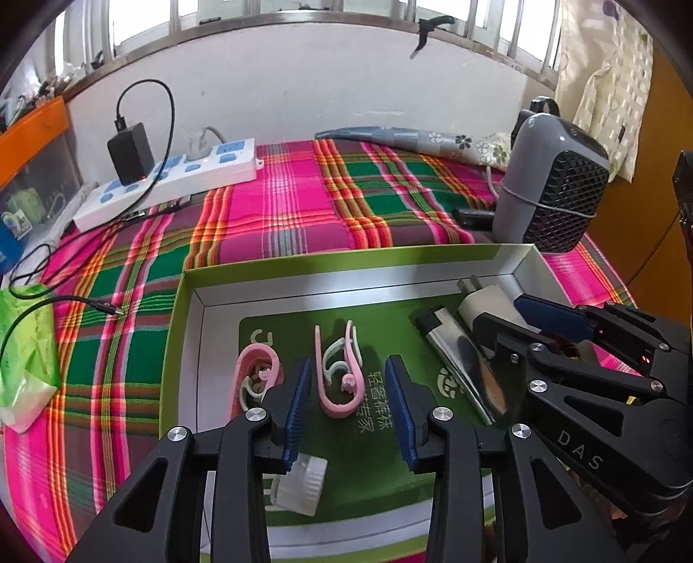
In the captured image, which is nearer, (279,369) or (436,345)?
(279,369)

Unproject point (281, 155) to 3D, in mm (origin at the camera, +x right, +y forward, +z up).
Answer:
(-78, 293, 172)

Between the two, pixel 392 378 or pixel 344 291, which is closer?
pixel 392 378

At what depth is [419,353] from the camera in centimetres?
14.5

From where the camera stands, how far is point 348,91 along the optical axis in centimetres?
37.7

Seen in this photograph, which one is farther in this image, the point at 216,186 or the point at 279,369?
the point at 216,186

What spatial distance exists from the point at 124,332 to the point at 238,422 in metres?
0.138

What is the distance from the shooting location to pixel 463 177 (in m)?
0.292

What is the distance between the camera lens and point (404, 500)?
97 millimetres

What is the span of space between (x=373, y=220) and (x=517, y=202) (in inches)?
4.64

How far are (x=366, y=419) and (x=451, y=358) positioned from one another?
0.056m

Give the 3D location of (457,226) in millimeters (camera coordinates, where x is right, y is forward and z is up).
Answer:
(104, 226, 63)

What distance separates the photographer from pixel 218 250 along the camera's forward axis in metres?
0.179

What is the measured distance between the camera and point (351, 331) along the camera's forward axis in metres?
0.134

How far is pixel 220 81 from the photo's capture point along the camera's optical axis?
30.1 centimetres

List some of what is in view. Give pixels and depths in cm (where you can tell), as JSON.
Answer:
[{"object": "black adapter", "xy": [129, 151]}, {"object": "white power strip", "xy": [173, 182], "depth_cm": 21.9}, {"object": "pale patterned curtain", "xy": [607, 87]}, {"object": "plaid cloth", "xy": [294, 203], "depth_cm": 23.1}, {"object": "white plastered wall", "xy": [302, 100], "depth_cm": 37.3}]

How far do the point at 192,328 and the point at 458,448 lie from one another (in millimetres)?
138

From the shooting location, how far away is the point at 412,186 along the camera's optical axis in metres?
0.263
